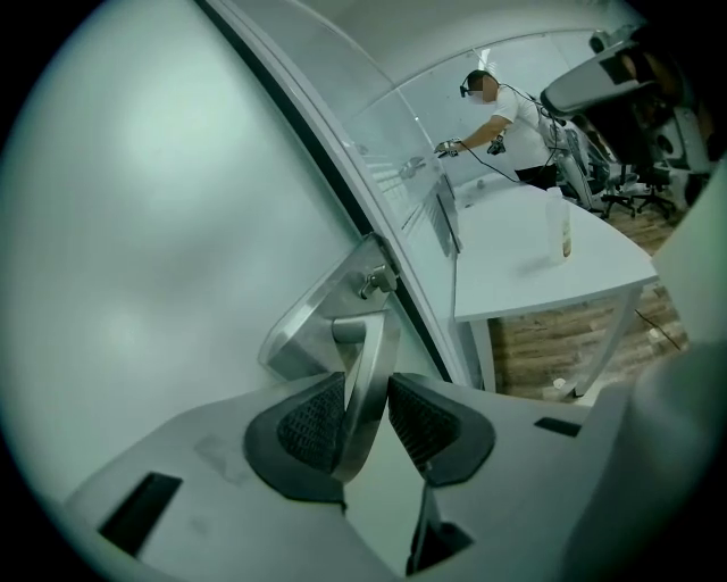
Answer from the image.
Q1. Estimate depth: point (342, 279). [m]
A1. The depth of point (342, 279) is 0.153 meters.

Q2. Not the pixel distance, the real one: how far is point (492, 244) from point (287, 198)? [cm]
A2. From point (492, 244) to point (287, 198) it is 71.3 centimeters.

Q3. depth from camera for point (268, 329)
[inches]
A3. Point (268, 329) is at a depth of 4.8 inches.

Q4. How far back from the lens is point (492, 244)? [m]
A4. Relative to the camera, point (492, 244) sits at a depth of 0.573 meters.

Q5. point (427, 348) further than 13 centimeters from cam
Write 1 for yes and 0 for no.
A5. 1

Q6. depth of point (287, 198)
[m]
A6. In camera coordinates, point (287, 198) has a depth of 0.149 meters.

